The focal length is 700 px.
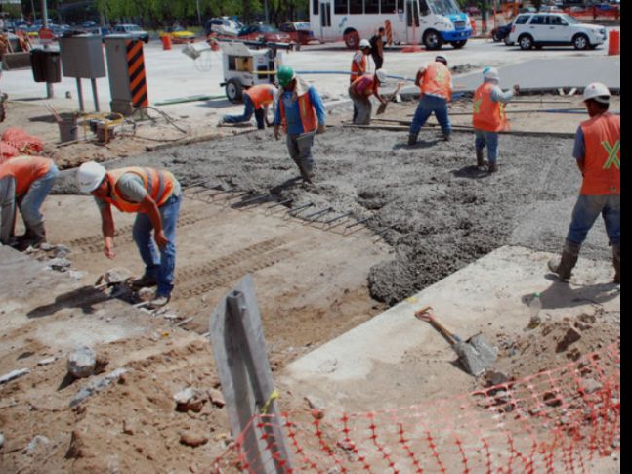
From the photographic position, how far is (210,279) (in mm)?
7136

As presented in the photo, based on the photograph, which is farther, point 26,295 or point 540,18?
point 540,18

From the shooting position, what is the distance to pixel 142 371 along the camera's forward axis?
457 cm

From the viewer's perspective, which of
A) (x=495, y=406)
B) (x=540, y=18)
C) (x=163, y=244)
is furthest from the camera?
(x=540, y=18)

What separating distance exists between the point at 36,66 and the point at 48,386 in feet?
48.9

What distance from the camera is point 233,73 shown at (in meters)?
17.4

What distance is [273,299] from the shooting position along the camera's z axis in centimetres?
664

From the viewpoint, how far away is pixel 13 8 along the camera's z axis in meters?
77.3

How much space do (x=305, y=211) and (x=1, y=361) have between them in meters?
4.59

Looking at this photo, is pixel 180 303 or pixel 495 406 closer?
pixel 495 406

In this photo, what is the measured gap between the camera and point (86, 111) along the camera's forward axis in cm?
1659

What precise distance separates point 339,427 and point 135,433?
121 cm

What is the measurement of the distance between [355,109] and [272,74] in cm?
364

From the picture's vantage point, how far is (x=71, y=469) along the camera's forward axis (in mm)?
3557

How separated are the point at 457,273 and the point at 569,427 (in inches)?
106

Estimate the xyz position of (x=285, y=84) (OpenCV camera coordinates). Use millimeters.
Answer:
(-402, -2024, 9268)

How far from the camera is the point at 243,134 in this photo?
13.4m

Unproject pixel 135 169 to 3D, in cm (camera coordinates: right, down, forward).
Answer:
(-157, -59, 606)

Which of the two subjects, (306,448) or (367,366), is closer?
(306,448)

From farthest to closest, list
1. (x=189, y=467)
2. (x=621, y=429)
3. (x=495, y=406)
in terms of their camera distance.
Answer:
(x=495, y=406)
(x=189, y=467)
(x=621, y=429)

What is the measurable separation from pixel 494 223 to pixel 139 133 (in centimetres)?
857

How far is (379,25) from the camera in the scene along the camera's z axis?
111ft

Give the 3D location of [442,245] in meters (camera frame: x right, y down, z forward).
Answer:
(1.35, 0.09, 7.44)
